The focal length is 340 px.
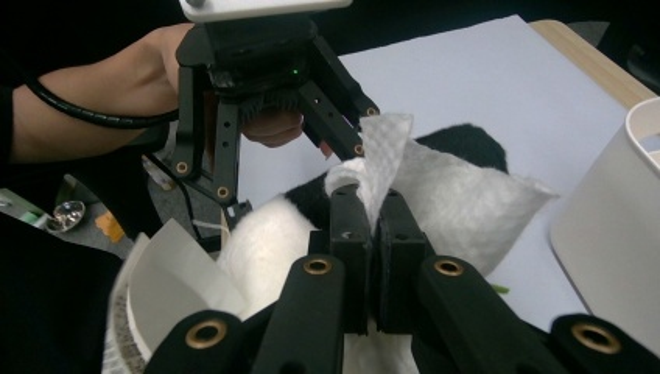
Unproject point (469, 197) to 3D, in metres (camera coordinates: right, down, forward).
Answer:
(0.040, 0.003, 0.096)

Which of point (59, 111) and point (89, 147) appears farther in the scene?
point (89, 147)

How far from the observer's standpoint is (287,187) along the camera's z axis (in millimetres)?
404

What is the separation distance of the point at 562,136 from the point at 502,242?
1.291ft

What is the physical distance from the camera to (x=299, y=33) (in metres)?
0.168

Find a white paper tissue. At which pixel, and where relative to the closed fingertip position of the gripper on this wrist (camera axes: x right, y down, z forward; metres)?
(435, 194), offset (0.024, -0.004, -0.009)

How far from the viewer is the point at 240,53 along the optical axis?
0.160 m

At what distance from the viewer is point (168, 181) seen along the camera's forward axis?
4.234 feet

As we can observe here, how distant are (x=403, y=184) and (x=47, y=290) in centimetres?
38.1

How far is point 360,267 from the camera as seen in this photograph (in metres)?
0.077

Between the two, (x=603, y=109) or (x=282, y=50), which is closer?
(x=282, y=50)

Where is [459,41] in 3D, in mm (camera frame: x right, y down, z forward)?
(211, -237, 546)

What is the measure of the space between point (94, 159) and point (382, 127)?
0.468 m

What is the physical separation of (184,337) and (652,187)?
26.4 cm

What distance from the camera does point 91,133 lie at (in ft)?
1.037

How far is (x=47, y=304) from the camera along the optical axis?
318 millimetres

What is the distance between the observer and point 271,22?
154mm

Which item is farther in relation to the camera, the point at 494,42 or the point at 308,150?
the point at 494,42
